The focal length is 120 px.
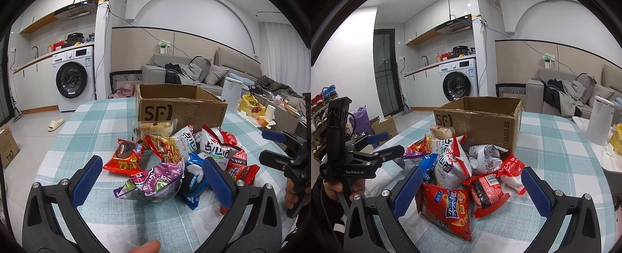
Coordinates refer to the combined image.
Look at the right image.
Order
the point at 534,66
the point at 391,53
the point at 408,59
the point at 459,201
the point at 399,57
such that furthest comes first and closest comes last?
the point at 408,59 > the point at 399,57 > the point at 391,53 > the point at 534,66 > the point at 459,201

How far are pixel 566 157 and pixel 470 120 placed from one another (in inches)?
10.01

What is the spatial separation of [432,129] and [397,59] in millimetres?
2830

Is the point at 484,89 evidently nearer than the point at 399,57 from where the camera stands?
Yes

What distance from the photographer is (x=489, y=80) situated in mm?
1583

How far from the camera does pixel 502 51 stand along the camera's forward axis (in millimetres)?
1636

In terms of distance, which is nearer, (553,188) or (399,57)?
(553,188)

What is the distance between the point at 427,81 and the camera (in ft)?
6.640

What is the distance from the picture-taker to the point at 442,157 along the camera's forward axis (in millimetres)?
181

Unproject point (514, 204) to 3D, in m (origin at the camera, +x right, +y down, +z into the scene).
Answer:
(0.067, 0.112, 0.157)

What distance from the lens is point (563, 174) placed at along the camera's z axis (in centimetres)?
18.5

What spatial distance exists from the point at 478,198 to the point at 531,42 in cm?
221.1

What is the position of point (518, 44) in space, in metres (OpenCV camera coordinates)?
(0.770, -1.498, 1.456)

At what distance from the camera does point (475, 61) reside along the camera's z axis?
141.1 cm

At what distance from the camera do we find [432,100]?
2.193 m

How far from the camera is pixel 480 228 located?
13.0 cm

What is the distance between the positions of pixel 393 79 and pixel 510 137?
9.448 feet
